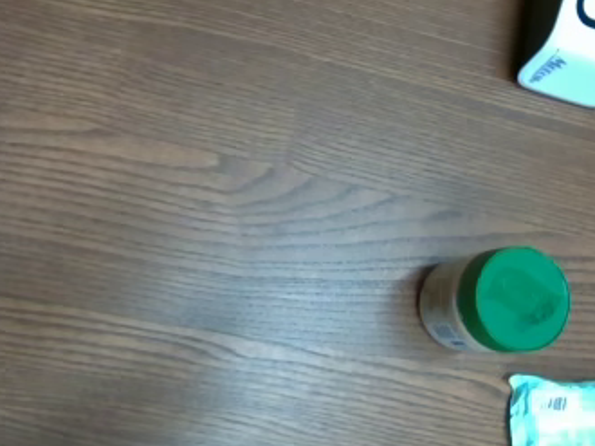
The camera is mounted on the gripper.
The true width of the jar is six centimetres.
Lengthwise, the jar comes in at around ten centimetres.
